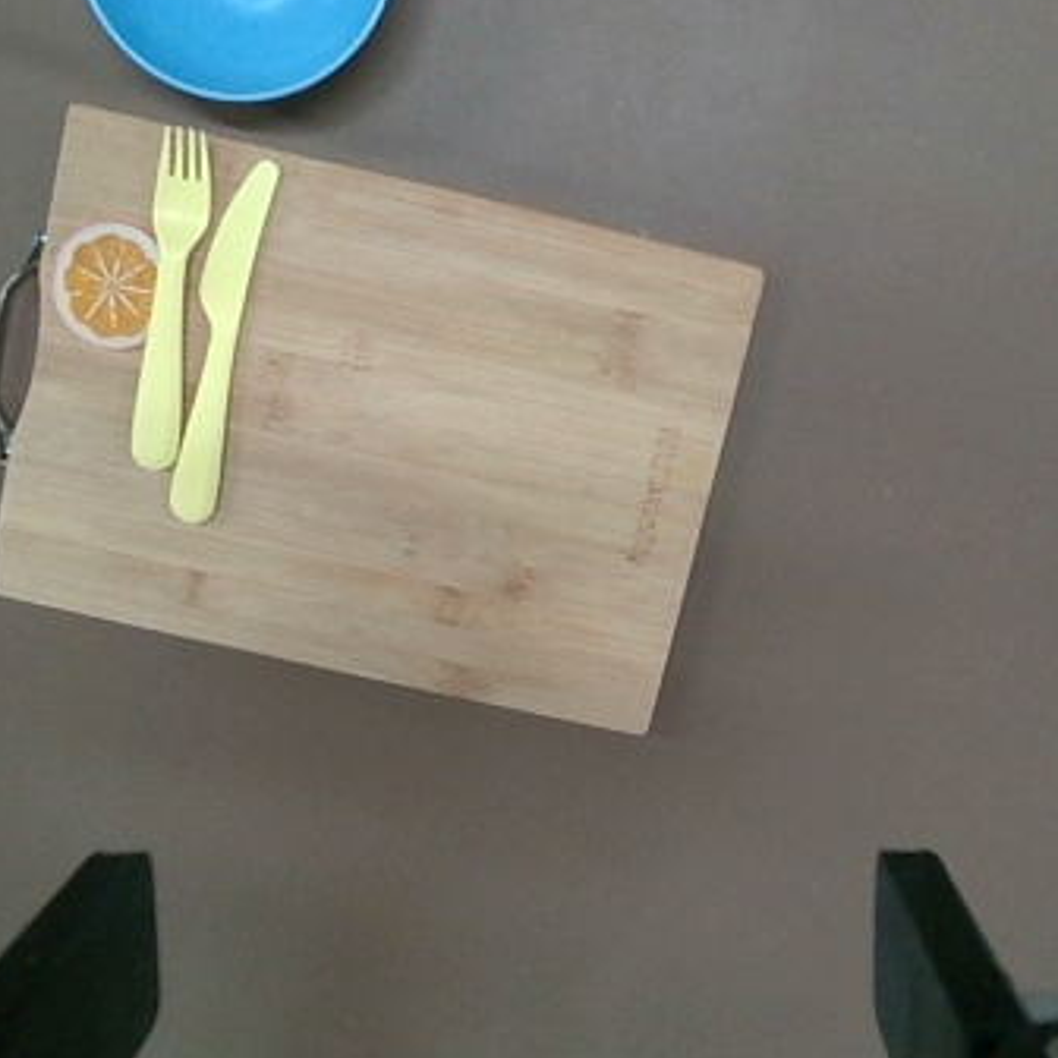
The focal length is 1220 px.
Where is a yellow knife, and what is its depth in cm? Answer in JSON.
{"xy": [231, 253], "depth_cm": 56.3}
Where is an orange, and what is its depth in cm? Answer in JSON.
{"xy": [105, 269], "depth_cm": 56.3}
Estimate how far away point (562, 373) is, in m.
0.58
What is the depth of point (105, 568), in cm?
58.9
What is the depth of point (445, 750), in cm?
62.1
